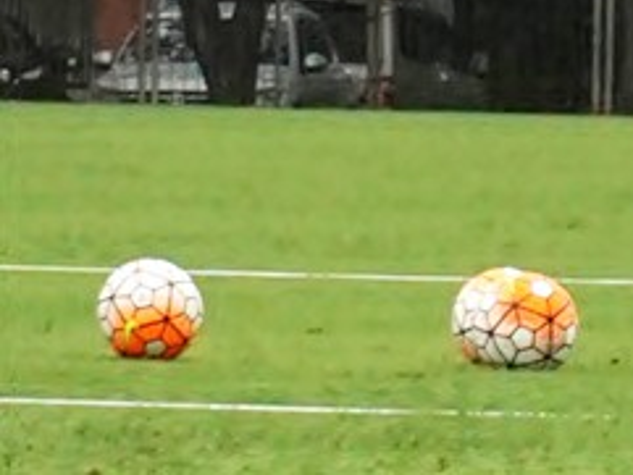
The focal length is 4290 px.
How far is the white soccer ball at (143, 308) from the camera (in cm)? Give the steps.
Opposite edges: (95, 308), (204, 308)
True size ≈ 27.3 cm
Size in pixels = 204 − 95 = 109 px
Distance from the camera = focal length × true size / size in pixels = 4290 × 27.3 / 109 = 1074.5 cm
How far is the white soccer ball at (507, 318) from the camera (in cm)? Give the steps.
Opposite edges: (450, 319), (580, 319)
True size ≈ 32.0 cm
Size in pixels = 580 − 450 = 130 px
Distance from the camera = focal length × true size / size in pixels = 4290 × 32.0 / 130 = 1056.0 cm
